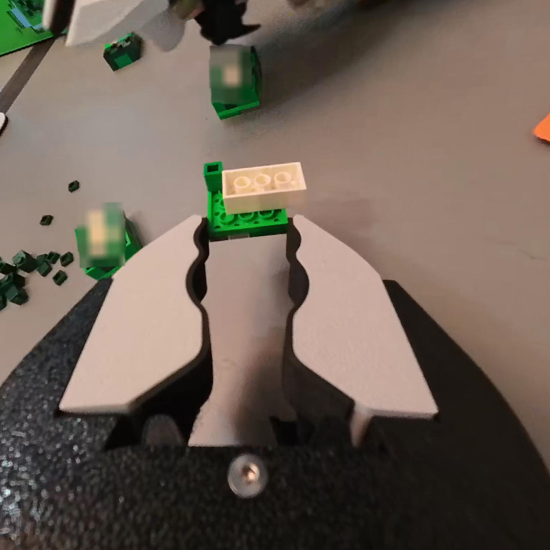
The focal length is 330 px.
[request] The spot at (131, 475) and the spot at (189, 195): which of them is farther from the lens? Reply in plain English.
[reply] The spot at (189, 195), by depth.
[request] What distance is the spot at (389, 8) from the camera at? Measure in inches. Reply in plain English.
[reply] About 9.1 inches.
[request] In terms of distance from the camera, does the spot at (262, 126) exceed the spot at (274, 332)?
[reply] yes
[request] Tell me the distance between the camera and the spot at (121, 53). Measure in inches. Reply in plain English.
[reply] 11.8 inches, roughly.
[request] Please report the distance between the lens and the spot at (262, 42). Measure in inches. Reply in plain English.
[reply] Its depth is about 10.2 inches.
[request] how far is it the spot at (389, 8) to the spot at (189, 195)
Measure in inches. Reply in plain English.
[reply] approx 7.8 inches
